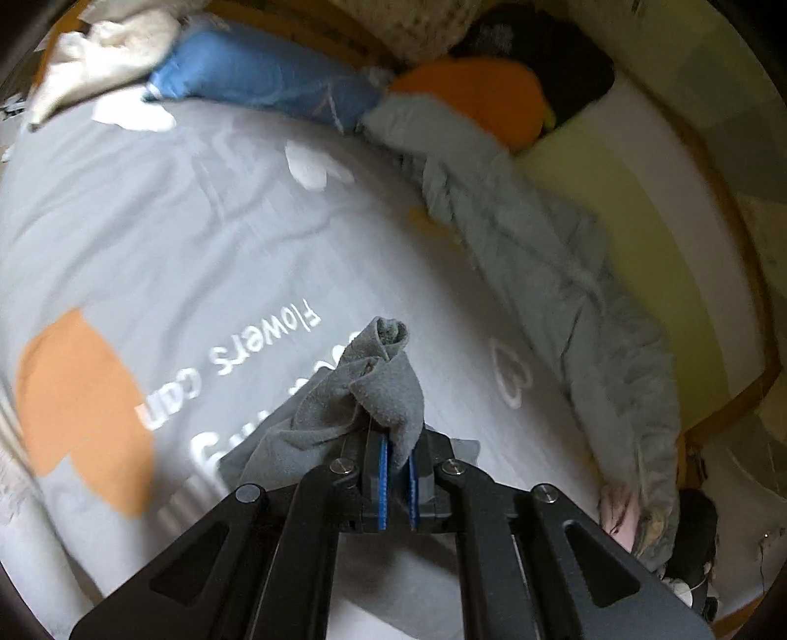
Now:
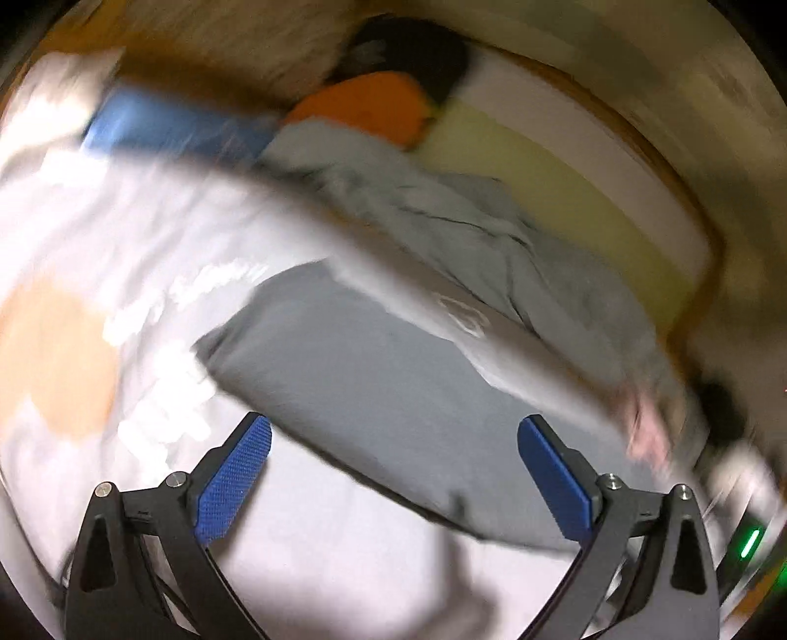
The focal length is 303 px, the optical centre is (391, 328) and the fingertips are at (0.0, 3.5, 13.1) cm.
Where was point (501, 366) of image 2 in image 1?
[519, 448]
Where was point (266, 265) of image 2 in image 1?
[324, 308]
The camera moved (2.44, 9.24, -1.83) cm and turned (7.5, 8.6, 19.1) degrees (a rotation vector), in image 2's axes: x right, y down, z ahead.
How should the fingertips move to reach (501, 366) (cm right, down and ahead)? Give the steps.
In image 1: (519, 448)
Lens distortion: too large to triangulate
Depth ~ 35.9 cm
Right of the camera ~ 13.8 cm
Down from the camera ~ 4.7 cm
From the fingertips = (right, down, depth) - fingertips = (13.8, 4.7, 35.9) - (0.0, 3.5, 13.1) = (13.8, 1.2, 22.8) cm
Would closing now pinch that exact spot? no
